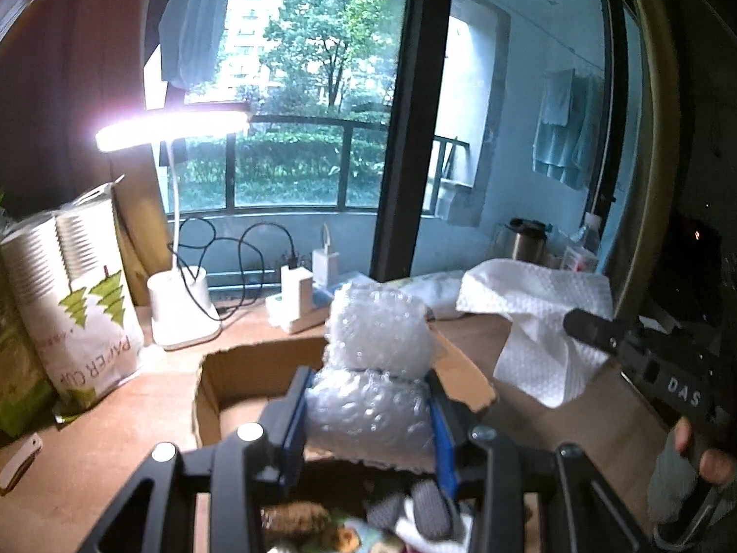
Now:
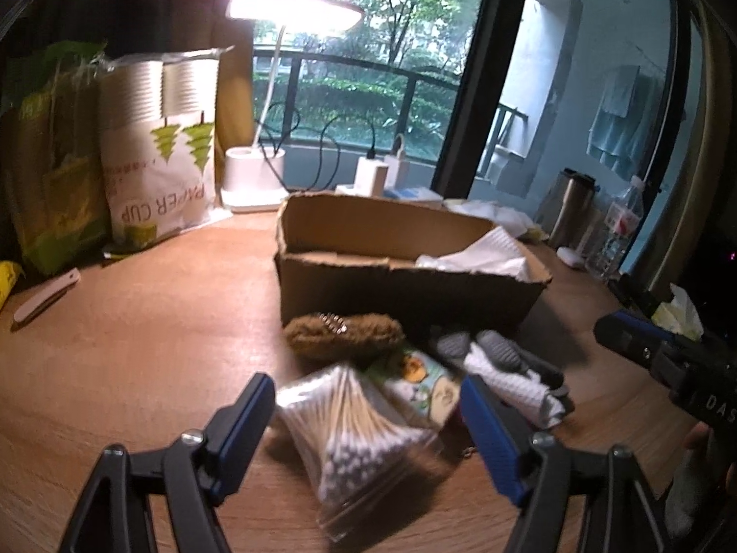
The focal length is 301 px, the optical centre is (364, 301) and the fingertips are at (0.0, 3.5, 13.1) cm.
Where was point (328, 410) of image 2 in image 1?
out of view
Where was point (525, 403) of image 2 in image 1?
out of view
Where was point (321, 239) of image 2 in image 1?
[249, 386]
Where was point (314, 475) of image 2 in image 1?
out of view
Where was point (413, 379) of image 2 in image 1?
[347, 551]
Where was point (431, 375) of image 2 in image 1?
[364, 543]
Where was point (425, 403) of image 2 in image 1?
out of view
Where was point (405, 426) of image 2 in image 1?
out of view
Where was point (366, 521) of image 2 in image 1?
out of view
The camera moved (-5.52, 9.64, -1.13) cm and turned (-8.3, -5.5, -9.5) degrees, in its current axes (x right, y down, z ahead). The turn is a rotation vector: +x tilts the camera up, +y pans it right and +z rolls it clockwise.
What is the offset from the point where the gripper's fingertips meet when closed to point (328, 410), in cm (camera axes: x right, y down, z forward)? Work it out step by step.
In image 1: out of view, so can't triangulate
Estimated depth ≈ 16.0 cm
Right of the camera ≈ -2.0 cm
Down from the camera ≈ 6.1 cm
Offset = (right, down, depth) − fingertips = (-2.0, 6.1, 16.0) − (0.0, 3.5, 13.1) = (-2.0, 2.6, 2.9) cm
Between the fingers? no
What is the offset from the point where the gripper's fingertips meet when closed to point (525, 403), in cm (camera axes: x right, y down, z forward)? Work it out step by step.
In image 1: out of view, so can't triangulate
Estimated depth ≈ 15.8 cm
Right of the camera ≈ 9.9 cm
Down from the camera ≈ 6.3 cm
Offset = (right, down, depth) − fingertips = (9.9, 6.3, 15.8) − (0.0, 3.5, 13.1) = (9.9, 2.8, 2.7) cm
Between the fingers? no
